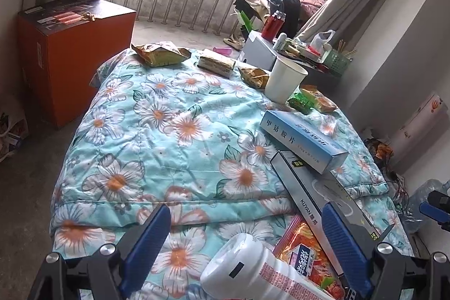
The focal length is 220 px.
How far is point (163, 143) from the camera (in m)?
0.255
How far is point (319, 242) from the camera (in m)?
0.240
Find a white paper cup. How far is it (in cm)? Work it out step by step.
Location: (285, 76)
Endpoints: (270, 72), (295, 89)
Size in the image = sqrt((295 - 270)**2 + (89 - 72)**2) = 30 px
True size ~ 6.0 cm
Distance = focal length * true size / size in the image = 220 * 6.0 / 30 = 44.0 cm
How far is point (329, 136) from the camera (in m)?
0.435
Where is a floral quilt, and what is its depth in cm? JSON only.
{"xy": [176, 135], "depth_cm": 27.4}
